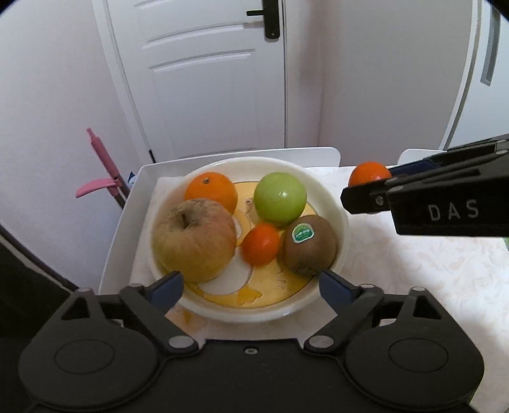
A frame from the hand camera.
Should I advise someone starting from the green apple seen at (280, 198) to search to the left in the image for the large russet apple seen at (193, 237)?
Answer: Yes
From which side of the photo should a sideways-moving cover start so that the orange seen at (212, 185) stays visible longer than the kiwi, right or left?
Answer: Right
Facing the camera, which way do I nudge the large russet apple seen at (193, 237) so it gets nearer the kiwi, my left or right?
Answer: Left
